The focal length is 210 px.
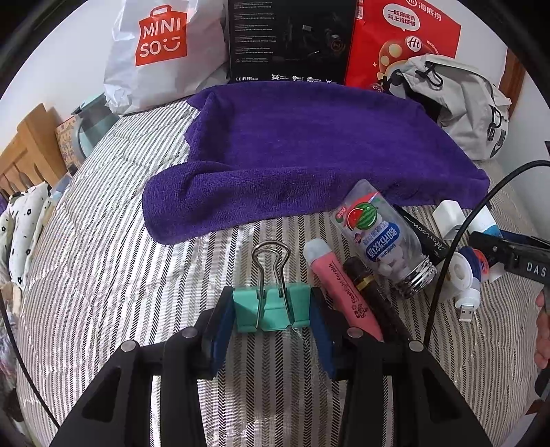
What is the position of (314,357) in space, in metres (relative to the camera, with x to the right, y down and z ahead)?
(0.024, 0.068, 0.105)

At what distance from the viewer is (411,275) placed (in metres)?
0.106

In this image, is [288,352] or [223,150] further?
[223,150]

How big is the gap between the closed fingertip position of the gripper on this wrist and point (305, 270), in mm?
26

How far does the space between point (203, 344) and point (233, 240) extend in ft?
0.279

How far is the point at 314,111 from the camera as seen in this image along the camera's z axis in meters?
0.245

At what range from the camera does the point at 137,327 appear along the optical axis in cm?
11.0

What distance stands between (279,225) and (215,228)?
47mm

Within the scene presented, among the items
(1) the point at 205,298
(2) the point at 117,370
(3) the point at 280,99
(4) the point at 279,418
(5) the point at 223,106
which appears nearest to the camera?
(2) the point at 117,370

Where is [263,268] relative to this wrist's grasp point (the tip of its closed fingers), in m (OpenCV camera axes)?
(-0.005, -0.016, 0.002)

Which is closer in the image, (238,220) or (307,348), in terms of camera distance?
(307,348)

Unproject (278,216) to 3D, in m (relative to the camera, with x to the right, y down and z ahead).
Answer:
(0.005, -0.016, 0.153)

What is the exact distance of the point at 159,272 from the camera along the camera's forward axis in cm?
13.2

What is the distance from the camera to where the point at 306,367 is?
0.334 ft

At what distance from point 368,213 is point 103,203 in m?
0.243

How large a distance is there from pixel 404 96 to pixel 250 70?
29.6cm

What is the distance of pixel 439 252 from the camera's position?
0.424ft

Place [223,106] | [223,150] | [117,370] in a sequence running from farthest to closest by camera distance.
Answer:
[223,106], [223,150], [117,370]

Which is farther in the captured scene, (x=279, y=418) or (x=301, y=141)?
(x=301, y=141)

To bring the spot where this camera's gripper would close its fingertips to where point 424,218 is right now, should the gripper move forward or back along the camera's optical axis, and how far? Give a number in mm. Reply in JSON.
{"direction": "forward", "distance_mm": 29}

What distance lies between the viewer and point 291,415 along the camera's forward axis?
3.39 inches

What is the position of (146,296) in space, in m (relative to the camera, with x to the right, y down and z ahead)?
(-0.086, 0.039, 0.122)

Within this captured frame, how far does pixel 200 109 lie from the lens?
22.7cm

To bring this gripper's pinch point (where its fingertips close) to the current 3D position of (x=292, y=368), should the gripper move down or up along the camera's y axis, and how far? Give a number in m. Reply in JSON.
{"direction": "down", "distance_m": 0.038}

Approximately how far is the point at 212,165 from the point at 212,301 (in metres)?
0.089

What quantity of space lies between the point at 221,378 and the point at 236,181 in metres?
0.117

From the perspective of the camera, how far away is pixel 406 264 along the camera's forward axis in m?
0.108
